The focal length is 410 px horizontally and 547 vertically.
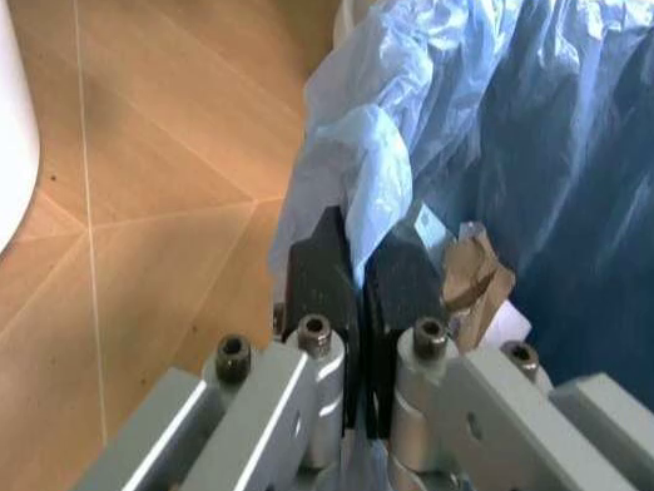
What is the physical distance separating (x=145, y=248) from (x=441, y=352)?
1.509 ft

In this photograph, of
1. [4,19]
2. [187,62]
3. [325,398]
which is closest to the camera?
[325,398]

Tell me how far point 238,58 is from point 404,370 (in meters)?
0.628

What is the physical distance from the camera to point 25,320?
413 millimetres

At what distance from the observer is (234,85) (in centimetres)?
62.1

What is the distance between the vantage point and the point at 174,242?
495mm

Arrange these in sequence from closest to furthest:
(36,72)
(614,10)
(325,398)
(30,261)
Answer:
(325,398) → (614,10) → (30,261) → (36,72)

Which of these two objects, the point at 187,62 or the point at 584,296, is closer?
the point at 584,296

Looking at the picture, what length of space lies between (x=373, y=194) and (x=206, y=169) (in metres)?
0.478

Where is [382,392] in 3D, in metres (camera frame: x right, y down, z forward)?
(0.013, 0.027, 0.099)

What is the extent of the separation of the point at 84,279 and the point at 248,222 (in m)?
0.197

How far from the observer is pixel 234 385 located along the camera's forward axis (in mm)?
93

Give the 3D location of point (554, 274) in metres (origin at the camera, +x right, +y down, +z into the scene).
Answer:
(0.140, 0.013, 0.255)

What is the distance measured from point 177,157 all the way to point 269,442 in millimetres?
522

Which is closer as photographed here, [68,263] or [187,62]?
[68,263]

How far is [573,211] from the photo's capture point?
0.760ft

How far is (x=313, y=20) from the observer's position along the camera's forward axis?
0.741 metres

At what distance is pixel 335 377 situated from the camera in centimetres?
9.0

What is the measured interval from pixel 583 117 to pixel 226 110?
49.6cm

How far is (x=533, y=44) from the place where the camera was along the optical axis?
171 mm

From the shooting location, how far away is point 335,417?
0.095 meters

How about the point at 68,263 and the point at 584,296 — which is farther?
the point at 68,263

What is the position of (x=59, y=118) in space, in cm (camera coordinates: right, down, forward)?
(-34.4, -12.3, 50.9)
